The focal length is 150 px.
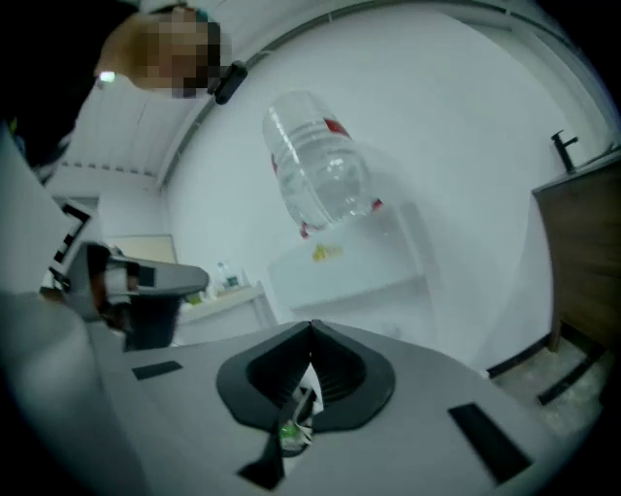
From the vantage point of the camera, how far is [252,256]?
31.00 inches

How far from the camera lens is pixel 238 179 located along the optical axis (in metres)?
0.823

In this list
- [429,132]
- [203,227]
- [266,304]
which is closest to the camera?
[429,132]

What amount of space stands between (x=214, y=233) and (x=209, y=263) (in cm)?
24.9

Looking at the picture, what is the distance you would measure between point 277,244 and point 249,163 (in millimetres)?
541

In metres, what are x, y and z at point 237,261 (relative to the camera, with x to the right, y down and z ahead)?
(-0.459, 0.086, 0.851)

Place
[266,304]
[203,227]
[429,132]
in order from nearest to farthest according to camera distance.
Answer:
[429,132] → [266,304] → [203,227]

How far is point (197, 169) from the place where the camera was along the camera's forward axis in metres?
1.095

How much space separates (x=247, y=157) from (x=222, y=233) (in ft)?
1.726

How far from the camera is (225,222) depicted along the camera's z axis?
88.5cm

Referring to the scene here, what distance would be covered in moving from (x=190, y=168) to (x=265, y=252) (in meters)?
1.414

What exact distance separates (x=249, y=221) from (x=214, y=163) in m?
0.693

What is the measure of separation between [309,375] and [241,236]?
2.893 ft

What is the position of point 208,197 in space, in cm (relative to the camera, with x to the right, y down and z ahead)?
(-81.6, -39.8, 98.8)

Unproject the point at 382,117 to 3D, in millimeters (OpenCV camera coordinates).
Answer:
(295, -536, 451)

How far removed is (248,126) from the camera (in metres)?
0.782

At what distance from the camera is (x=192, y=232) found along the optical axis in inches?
44.14

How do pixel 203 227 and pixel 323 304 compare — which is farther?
pixel 203 227

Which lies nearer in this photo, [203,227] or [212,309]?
[212,309]

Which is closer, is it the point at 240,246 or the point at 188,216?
the point at 240,246

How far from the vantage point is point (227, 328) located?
22.26 inches

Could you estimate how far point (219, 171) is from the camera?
917mm

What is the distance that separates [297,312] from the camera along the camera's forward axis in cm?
63.7
